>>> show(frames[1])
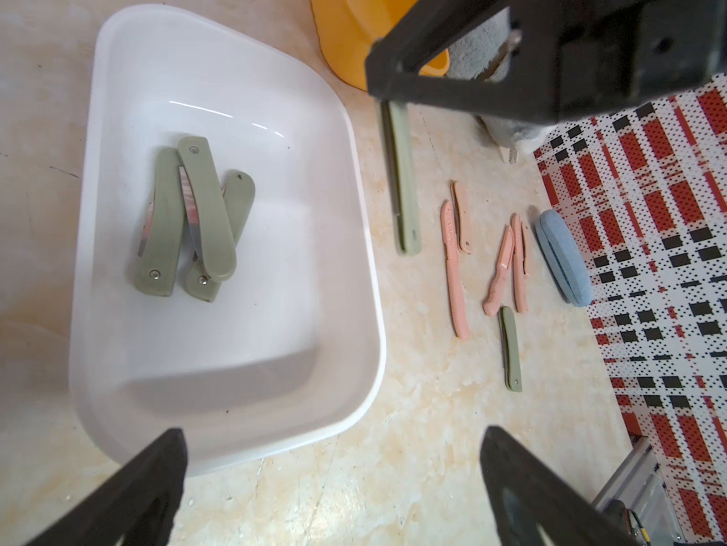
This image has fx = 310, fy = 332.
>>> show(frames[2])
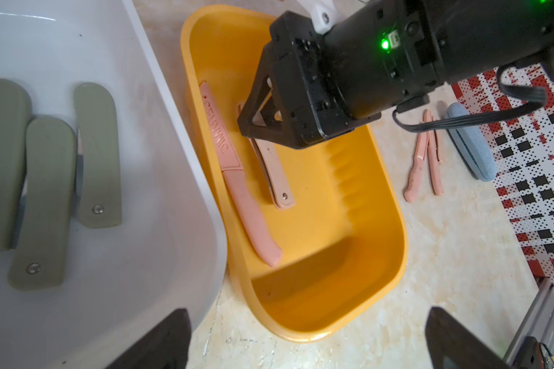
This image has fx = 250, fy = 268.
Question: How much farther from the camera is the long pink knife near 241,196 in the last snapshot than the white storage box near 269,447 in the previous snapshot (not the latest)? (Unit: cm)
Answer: 6.4 cm

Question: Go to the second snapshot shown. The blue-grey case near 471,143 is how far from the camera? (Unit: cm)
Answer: ~46.4 cm

